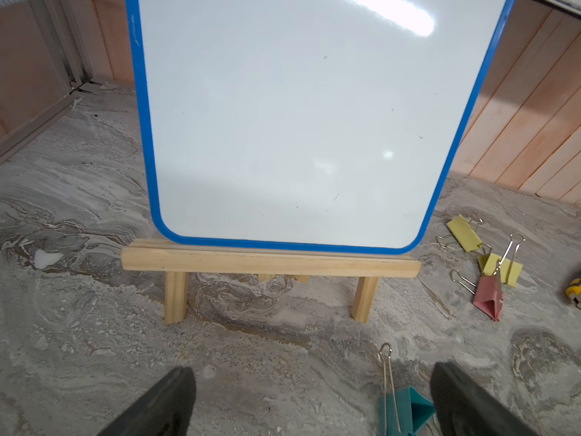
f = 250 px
To hide the wooden easel, which half of the photo should you cover, the right or left?
(A) left
(B) right
(A) left
From which side should air be blown at the wooden easel to move it away from the photo's middle, left or right?
(A) left
(B) right
(B) right
